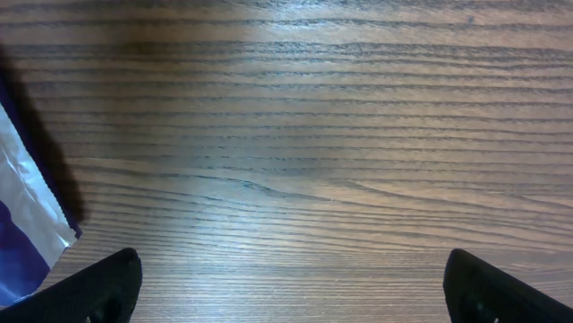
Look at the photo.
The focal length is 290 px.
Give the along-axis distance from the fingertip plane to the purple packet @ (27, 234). Roughly 2.5 cm ahead of the tips.
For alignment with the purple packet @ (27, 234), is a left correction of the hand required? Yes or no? yes
